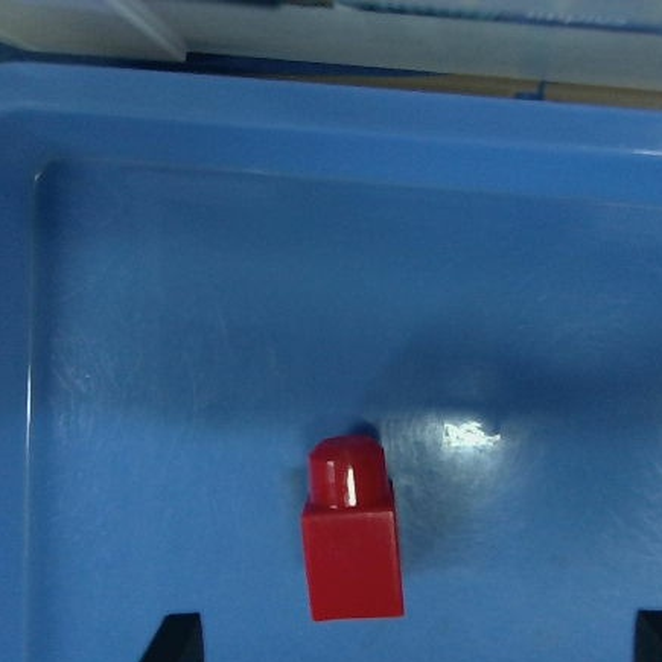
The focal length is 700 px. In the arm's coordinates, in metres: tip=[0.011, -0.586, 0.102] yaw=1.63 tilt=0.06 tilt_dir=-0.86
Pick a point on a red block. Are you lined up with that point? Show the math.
Red block: pixel (349, 516)
Spot straight below the gripper: (415, 487)
Gap right in the image ≈ -0.022 m
Gap up in the image ≈ 0.001 m
Image right, in the arm's axes = (cos(yaw), sin(yaw)) = (cos(1.63), sin(1.63)) = (-0.059, 0.998)
Image up, in the arm's axes = (-sin(yaw), cos(yaw)) = (-0.998, -0.059)
Move = gap right × image right + gap up × image up = -0.022 × (-0.059, 0.998) + 0.001 × (-0.998, -0.059) = (0.000, -0.022) m
New position = tip + move = (0.011, -0.586) + (0.000, -0.022) = (0.011, -0.608) m
Distance to move = √(0.000² + (-0.022)²) = 0.022 m
Lined up (within 0.02 m)? 0.022 ≥ 0.02, so no
